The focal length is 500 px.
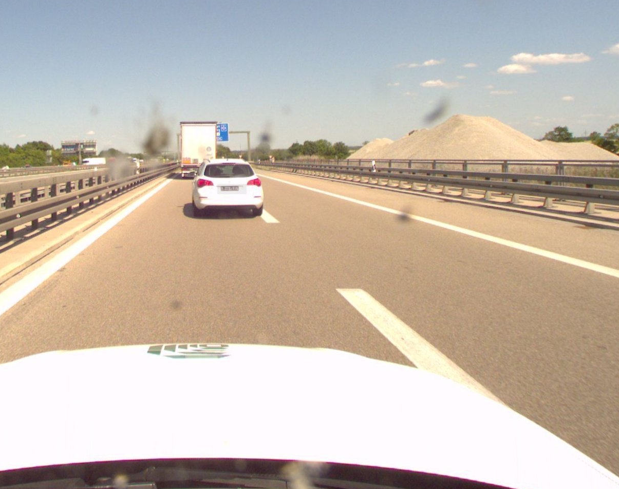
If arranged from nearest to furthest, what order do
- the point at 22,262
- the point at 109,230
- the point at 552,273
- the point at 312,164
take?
the point at 22,262 → the point at 552,273 → the point at 109,230 → the point at 312,164

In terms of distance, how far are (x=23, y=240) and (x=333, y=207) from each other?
9.15 meters

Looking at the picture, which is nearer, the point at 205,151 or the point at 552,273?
the point at 552,273

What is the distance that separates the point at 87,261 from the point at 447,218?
8812 millimetres

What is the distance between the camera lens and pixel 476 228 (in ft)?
37.3

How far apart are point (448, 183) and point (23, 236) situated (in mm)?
14468

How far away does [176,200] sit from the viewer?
17155 mm

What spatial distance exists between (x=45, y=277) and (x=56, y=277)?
19 centimetres

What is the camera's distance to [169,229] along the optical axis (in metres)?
10.4

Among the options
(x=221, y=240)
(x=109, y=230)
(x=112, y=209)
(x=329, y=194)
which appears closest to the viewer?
(x=221, y=240)

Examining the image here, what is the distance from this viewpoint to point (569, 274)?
7.39m

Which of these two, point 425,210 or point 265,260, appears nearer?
point 265,260

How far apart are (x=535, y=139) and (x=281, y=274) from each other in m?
88.9

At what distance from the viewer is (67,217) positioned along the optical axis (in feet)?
36.8

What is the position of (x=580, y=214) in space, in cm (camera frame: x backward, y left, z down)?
(-1314, -582, -80)

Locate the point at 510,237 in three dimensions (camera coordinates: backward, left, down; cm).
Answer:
(-1020, -340, -21)

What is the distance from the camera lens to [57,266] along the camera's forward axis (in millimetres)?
6543

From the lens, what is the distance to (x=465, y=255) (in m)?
8.44

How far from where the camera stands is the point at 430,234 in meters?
10.4

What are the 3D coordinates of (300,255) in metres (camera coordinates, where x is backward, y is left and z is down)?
(-8.00, 0.20, 0.15)

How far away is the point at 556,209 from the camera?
14.0 metres

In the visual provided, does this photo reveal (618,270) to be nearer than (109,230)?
Yes

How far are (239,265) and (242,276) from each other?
0.64 meters
